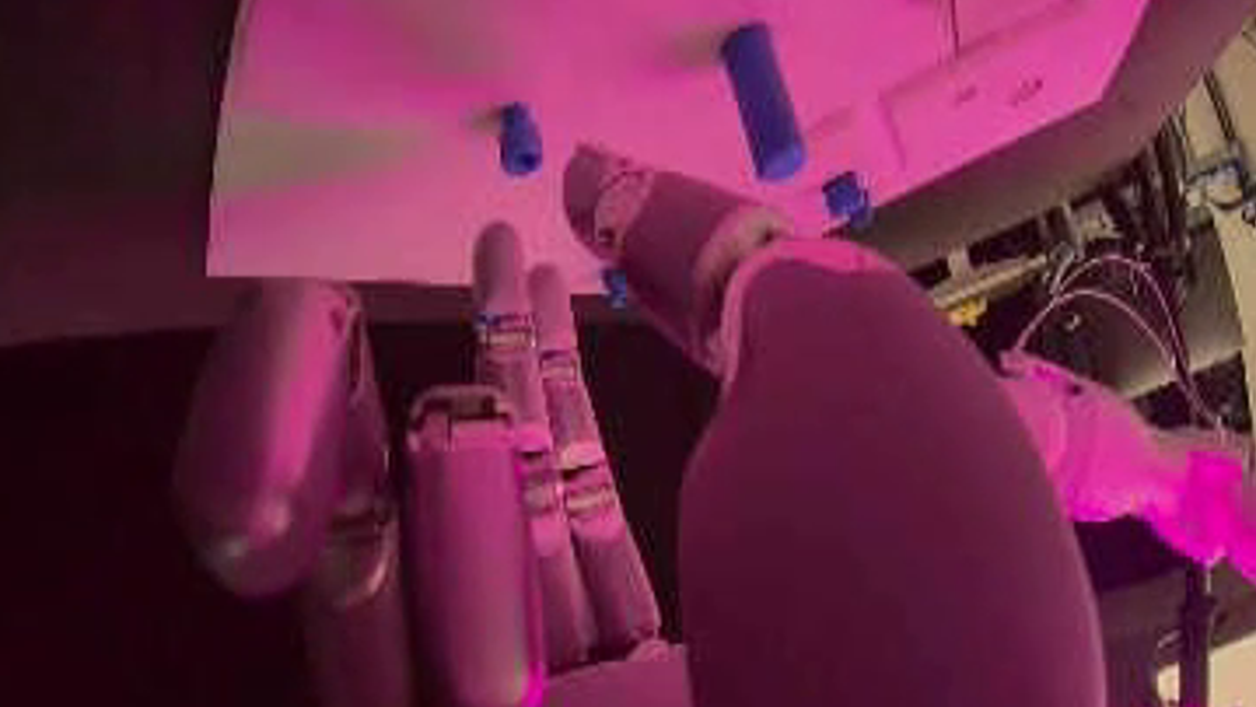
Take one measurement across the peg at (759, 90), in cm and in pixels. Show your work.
Real size: about 4.2 cm
Edge pixels: (739, 26), (786, 176)
Size in the image = sqrt((786 - 739)^2 + (176 - 26)^2) = 157 px
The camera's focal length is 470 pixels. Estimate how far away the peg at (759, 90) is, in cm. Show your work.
Depth = focal length * real size / size in the image = 470 * 4.2 / 157 = 12.6 cm
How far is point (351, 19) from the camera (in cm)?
8.3
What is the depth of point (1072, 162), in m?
0.376
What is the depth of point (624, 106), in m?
0.153
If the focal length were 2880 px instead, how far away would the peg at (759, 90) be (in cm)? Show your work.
Depth = focal length * real size / size in the image = 2880 * 4.2 / 157 = 77.0 cm
